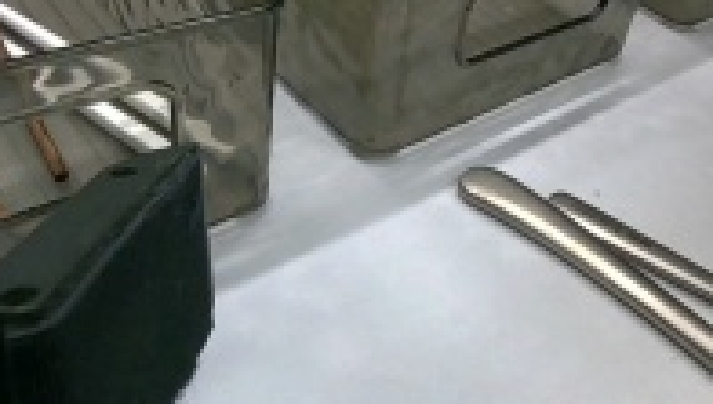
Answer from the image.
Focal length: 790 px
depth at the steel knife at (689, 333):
0.231 meters
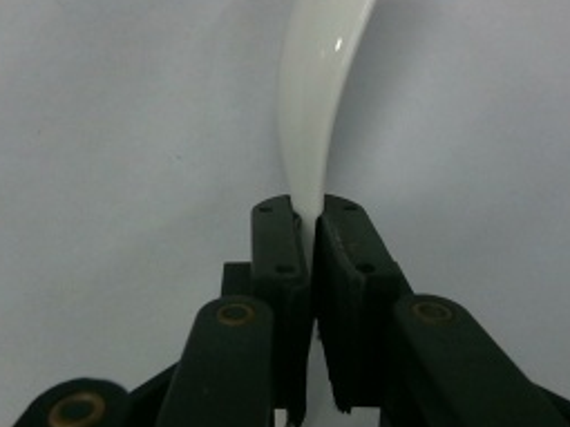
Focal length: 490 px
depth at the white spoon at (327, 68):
0.103 meters
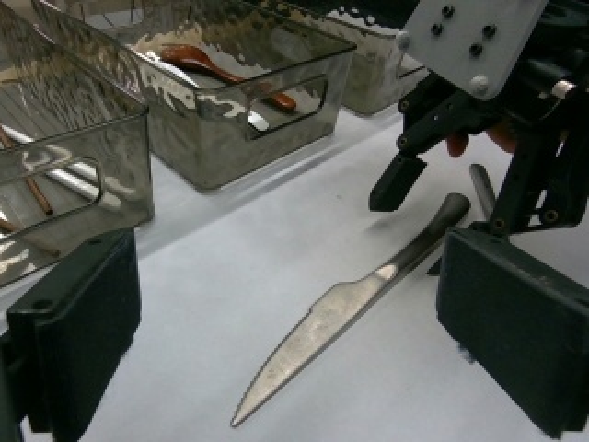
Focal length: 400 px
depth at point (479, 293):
0.085 meters
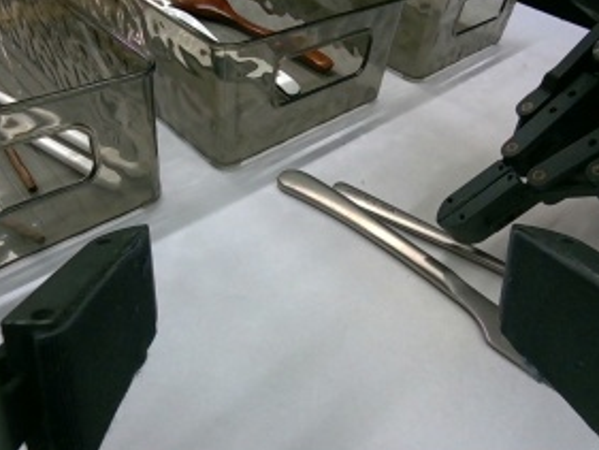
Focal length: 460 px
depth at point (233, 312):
0.204 meters
